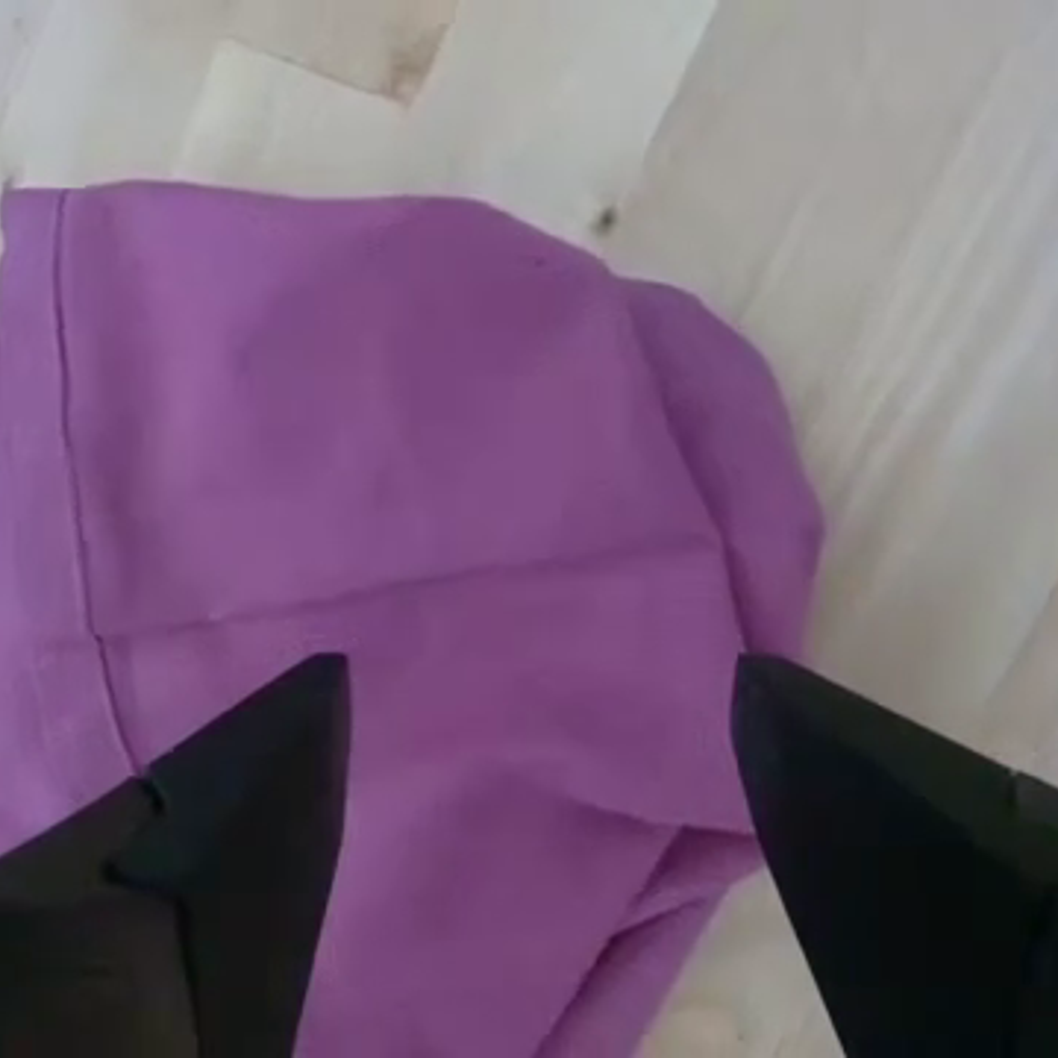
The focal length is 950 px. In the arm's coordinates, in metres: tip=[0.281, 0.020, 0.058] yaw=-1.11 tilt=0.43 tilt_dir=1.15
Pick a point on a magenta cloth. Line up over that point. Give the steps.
Magenta cloth: pixel (368, 504)
Where the gripper would land: (608, 648)
Error right in the picture ≈ -0.039 m
Error up in the picture ≈ 0.024 m
Picture right, in the arm's axes = (cos(yaw), sin(yaw)) = (cos(-1.11), sin(-1.11)) = (0.445, -0.896)
Picture up, in the arm's axes = (-sin(yaw), cos(yaw)) = (0.896, 0.445)
Move = error right × picture right + error up × picture up = -0.039 × (0.445, -0.896) + 0.024 × (0.896, 0.445) = (0.004, 0.046) m
Target = tip + move = (0.281, 0.020) + (0.004, 0.046) = (0.285, 0.066) m
Distance to move = √(0.004² + 0.046²) = 0.046 m
Lined up before the move (within 0.02 m)? 0.046 ≥ 0.02, so no
